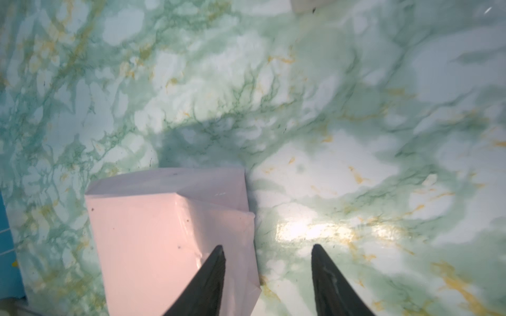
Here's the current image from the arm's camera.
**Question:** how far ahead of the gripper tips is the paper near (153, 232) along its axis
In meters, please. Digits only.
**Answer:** 0.032

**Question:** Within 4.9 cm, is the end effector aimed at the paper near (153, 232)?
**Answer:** Nope.

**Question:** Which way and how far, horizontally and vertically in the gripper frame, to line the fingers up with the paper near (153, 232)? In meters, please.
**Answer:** left by 0.085; down by 0.022

